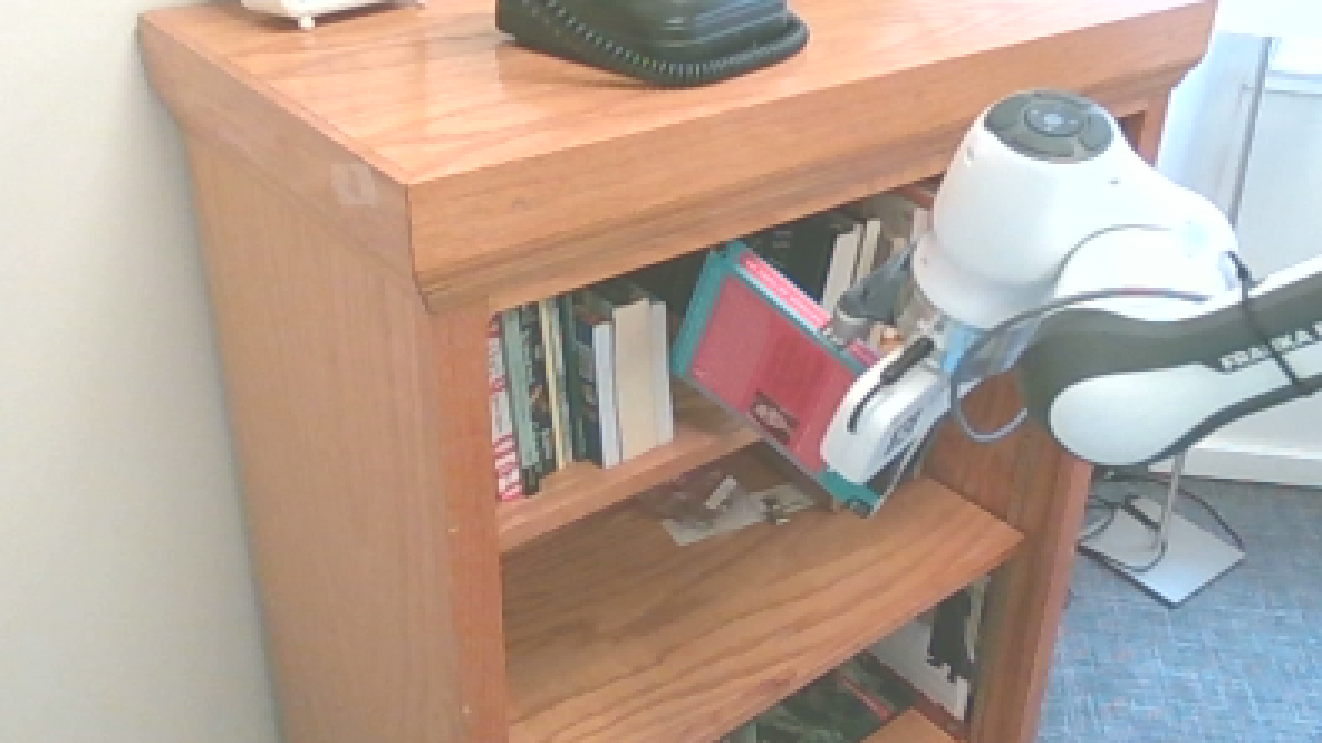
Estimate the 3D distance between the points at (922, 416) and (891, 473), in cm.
10.6
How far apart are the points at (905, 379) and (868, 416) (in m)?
0.034
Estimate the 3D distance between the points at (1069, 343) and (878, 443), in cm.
17.1
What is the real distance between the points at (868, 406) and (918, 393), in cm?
3.8
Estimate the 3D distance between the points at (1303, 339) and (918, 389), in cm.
24.9
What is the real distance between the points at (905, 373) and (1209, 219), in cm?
19.7
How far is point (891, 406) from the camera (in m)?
0.829
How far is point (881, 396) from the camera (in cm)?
82.7
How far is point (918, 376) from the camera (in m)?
0.845
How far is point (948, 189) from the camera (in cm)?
78.3
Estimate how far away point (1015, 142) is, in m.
0.737
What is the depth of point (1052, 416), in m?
0.719
